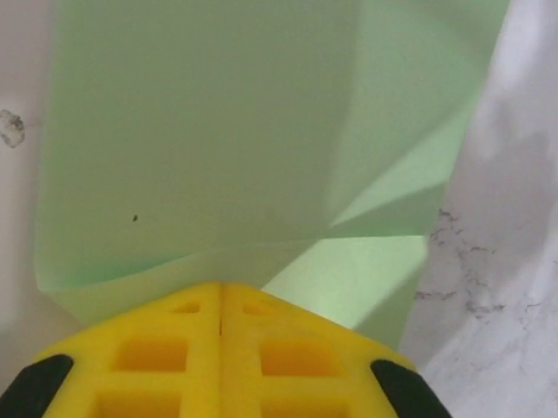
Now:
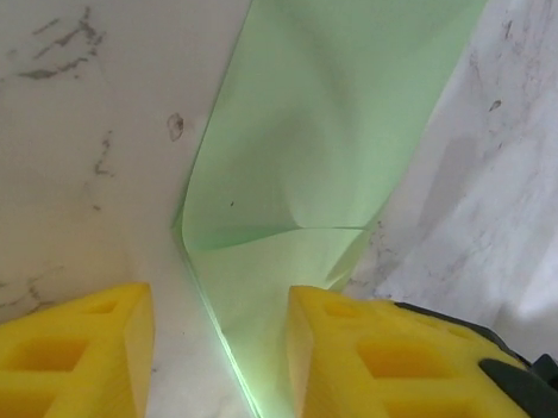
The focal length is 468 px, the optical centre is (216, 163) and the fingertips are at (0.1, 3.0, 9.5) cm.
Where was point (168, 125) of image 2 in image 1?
out of view
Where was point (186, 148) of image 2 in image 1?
[37, 153]
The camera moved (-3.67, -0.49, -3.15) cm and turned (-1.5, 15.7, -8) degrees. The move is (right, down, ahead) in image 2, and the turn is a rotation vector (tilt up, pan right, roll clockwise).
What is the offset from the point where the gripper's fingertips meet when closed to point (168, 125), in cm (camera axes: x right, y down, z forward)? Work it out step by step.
Same point in image 1: out of view, so can't triangulate
Depth ≈ 8.4 cm
Right of the camera = (x - centre x) · depth / focal length = (168 - 216) · 8.4 / 468 = -0.9 cm
Down from the camera = (y - centre y) · depth / focal length = (125 - 163) · 8.4 / 468 = -0.7 cm
From the fingertips = (right, down, depth) - fingertips = (-0.9, -0.7, 8.4) - (0.1, 3.0, 9.5) = (-1.0, -3.7, -1.1) cm
Would closing now pinch that exact spot? no
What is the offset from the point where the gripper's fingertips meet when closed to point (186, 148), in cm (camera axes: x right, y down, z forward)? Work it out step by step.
Same point in image 1: (37, 153)
Lens distortion: small
Without the rotation = (37, 153) rotated by (1.5, -15.7, 8) degrees = (-127, 99)
Disparity in x = -127 - 186 = -313 px
Pixels from centre = -127 - 216 = -343 px
Depth = (focal length · move right - pixels from centre · move ahead) / disparity = (468 · (-3.67) - (-343) · (-3.15)) / (-313) = (-1717.56 - 1080.45) / (-313) = -2798.01 / (-313) = 8.9 cm
Right of the camera = (x - centre x) · depth / focal length = (186 - 216) · 8.9 / 468 = -0.6 cm
Down from the camera = (y - centre y) · depth / focal length = (148 - 163) · 8.9 / 468 = -0.3 cm
From the fingertips = (right, down, depth) - fingertips = (-0.6, -0.3, 8.9) - (0.1, 3.0, 9.5) = (-0.7, -3.3, -0.6) cm
Would closing now pinch that exact spot? no
